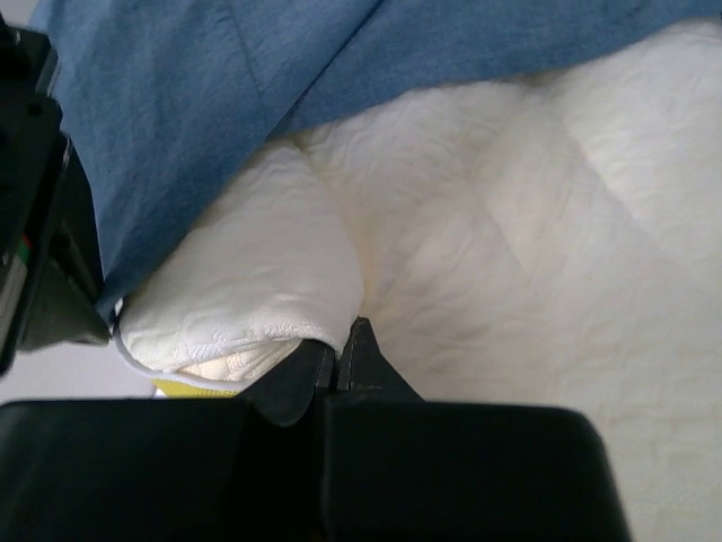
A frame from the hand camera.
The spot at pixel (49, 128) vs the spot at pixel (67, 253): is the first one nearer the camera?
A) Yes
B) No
A)
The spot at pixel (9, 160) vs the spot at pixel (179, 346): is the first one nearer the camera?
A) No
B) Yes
B)
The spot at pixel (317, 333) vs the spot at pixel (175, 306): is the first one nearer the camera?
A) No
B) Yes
B)
